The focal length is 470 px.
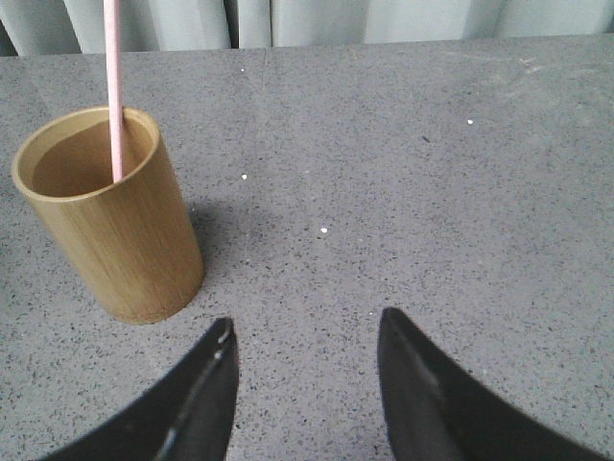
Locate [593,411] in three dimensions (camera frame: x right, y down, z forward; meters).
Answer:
(0.173, 0.115, 0.285)

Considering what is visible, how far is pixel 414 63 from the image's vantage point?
55.3cm

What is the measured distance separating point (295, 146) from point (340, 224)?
0.109m

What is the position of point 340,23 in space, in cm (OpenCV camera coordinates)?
(4.5, -24.5, 59.5)

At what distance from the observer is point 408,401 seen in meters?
0.088

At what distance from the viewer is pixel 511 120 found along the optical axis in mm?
475

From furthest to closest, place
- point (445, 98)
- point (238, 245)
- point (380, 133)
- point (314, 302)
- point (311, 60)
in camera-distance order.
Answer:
point (311, 60), point (445, 98), point (380, 133), point (238, 245), point (314, 302)

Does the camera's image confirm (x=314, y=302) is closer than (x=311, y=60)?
Yes

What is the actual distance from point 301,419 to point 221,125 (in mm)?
307

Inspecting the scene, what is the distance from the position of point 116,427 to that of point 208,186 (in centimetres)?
36.7

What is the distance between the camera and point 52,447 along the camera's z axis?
28.2cm

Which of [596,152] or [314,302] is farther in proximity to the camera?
[596,152]

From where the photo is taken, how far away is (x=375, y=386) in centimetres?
29.9

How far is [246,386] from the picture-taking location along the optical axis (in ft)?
0.992

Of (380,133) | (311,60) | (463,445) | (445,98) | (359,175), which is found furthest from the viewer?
(311,60)

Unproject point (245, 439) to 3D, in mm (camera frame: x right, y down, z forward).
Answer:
(-35, 130, 281)

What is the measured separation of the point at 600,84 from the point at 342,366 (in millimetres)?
429

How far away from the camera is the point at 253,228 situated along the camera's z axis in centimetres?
39.2

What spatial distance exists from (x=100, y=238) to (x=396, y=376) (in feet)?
0.688

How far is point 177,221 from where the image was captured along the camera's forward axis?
0.295m

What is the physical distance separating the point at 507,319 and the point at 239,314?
18.6cm

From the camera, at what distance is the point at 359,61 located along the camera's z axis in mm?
560

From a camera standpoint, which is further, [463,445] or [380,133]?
[380,133]
